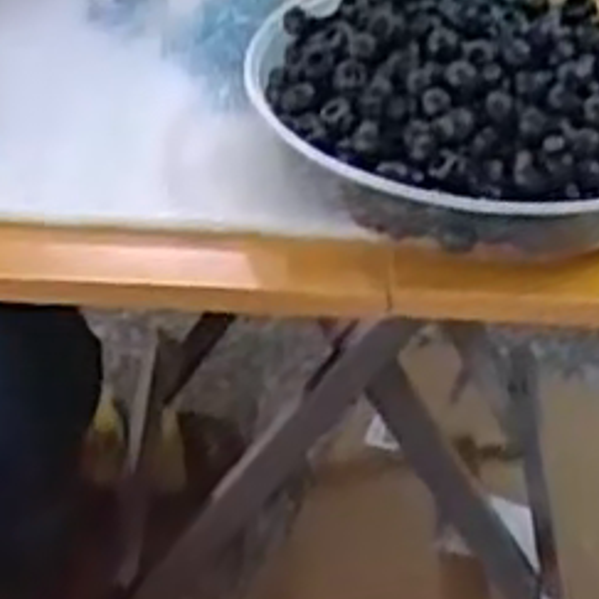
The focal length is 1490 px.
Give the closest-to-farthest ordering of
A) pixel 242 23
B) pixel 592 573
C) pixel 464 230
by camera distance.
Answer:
pixel 464 230
pixel 242 23
pixel 592 573

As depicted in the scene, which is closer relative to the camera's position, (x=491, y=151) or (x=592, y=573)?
(x=491, y=151)

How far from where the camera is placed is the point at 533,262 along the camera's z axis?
0.704 metres

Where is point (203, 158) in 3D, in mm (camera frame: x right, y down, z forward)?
(-49, -72, 760)

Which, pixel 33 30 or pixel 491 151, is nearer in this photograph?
pixel 491 151

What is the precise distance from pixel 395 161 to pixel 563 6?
0.544 feet

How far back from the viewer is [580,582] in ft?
3.922

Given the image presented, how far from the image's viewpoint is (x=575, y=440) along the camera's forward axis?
132.3 cm

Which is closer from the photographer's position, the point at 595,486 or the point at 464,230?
the point at 464,230

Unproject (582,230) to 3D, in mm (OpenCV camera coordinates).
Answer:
(131, -32, 698)

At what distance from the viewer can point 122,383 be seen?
1.471 meters

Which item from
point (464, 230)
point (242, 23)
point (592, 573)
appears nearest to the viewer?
point (464, 230)

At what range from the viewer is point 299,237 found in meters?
0.712

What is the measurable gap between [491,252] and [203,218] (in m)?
0.139

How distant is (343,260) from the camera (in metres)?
0.717

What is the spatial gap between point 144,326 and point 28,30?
56.3cm

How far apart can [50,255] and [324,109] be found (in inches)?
5.83

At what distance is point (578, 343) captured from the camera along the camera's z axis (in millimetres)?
1472

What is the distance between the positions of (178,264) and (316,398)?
0.917 feet

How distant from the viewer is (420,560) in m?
1.191

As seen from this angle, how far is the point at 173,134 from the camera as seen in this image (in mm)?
785

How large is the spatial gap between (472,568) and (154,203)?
0.567 metres

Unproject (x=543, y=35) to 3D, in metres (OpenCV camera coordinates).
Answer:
(0.122, -0.133, 0.756)
